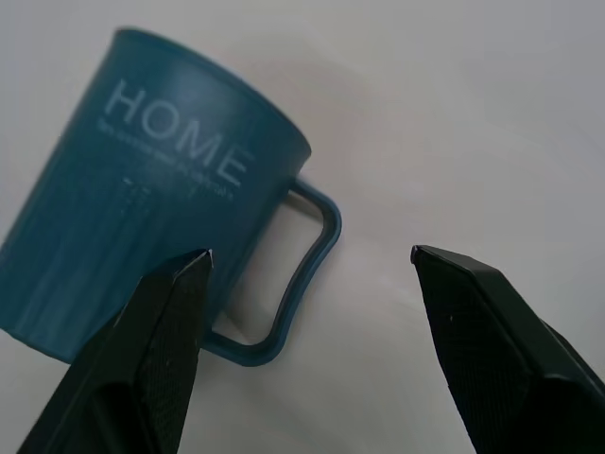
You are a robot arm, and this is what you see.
From this vantage point, how far off is the point at [242, 238] in cm? Number only.
11.8
Where along the depth axis is the point at [175, 429], counting from the camera in cm? Number only.
7.0
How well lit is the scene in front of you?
It is rather dim, with soft, muted light and no harsh glare.
What distance separates the mug at [160, 190] from the camera in cm? Number only.
10.1
distance from camera to the point at [155, 109] in cm? Number only.
10.0
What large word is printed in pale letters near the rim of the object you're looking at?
The large word printed there is "HOME".
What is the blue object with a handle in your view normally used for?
Drinking hot drinks
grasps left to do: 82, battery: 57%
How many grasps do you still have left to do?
82 grasps
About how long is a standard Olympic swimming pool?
A standard Olympic swimming pool is 50 metres long.
